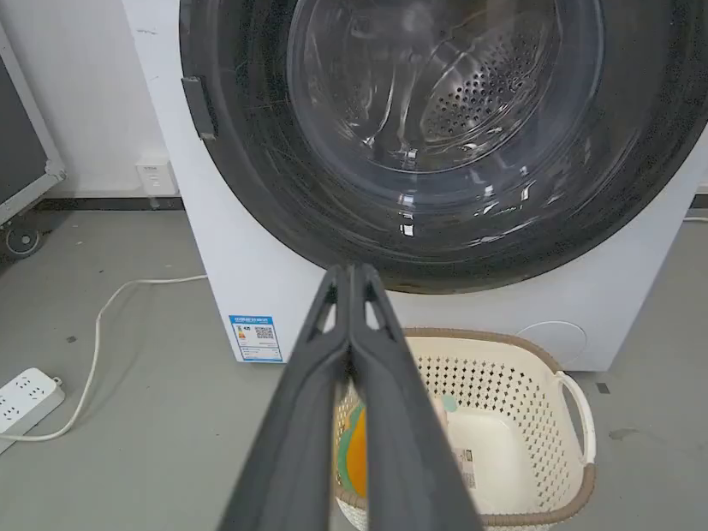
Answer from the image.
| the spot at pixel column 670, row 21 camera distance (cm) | 32.4 |
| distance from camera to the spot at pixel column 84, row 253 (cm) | 106.8 |
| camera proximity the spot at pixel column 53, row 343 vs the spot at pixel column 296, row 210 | spot at pixel column 296, row 210 |
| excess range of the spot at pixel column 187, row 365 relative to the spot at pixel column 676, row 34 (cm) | 43.1 |
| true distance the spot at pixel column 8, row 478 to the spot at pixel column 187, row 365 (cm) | 29.4 |
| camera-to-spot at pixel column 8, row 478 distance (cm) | 61.9 |
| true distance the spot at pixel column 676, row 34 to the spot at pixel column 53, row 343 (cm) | 106.4 |
